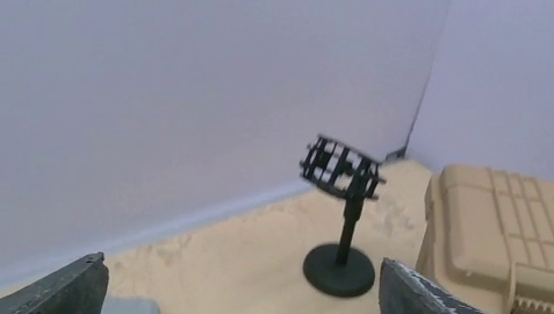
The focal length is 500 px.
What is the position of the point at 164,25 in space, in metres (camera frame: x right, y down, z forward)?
(-0.147, -0.171, 0.658)

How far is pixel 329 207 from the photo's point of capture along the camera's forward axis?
2.962ft

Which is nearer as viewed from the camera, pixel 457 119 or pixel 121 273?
pixel 121 273

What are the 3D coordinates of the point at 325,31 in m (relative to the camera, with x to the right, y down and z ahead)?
(0.078, -0.200, 0.820)

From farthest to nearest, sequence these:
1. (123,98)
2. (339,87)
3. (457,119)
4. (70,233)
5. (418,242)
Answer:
(457,119), (339,87), (418,242), (70,233), (123,98)

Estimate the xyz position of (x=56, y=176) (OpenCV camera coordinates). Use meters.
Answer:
(-0.299, 0.026, 0.669)

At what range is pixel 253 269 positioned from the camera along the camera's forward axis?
2.455 feet

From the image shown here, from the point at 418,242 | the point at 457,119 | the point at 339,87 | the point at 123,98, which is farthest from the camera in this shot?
the point at 457,119

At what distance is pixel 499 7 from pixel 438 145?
0.969ft

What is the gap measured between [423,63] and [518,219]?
52.3 cm

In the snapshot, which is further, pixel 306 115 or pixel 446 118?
pixel 446 118

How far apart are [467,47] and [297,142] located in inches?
14.50

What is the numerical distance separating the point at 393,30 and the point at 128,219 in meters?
0.562

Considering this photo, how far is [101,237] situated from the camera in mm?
759

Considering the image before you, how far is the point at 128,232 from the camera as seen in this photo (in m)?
0.781

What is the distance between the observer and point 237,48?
73.8cm

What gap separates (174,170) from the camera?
78.0 centimetres

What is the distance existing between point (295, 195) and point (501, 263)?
0.477 m

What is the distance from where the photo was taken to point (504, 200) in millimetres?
581

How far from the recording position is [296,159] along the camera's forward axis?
929 millimetres

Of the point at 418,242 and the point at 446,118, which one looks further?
the point at 446,118

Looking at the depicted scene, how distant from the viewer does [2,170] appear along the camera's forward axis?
624 mm

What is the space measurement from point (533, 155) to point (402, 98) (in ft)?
0.885
